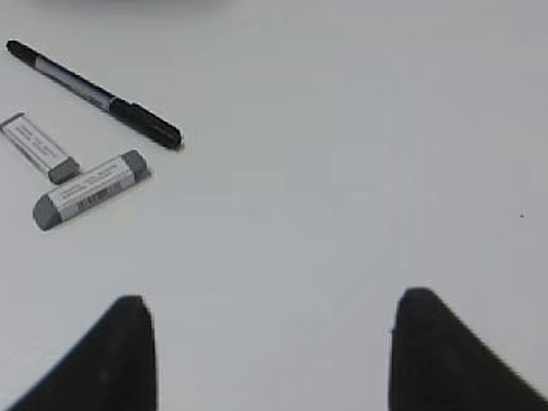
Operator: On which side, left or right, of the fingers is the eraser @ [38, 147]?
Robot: It's left for the eraser @ [38, 147].
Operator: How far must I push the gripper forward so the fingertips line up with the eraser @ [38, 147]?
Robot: The eraser @ [38, 147]: 30.2 cm.
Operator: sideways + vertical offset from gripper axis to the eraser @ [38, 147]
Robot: Move the gripper 12.8 cm left and 8.3 cm down.
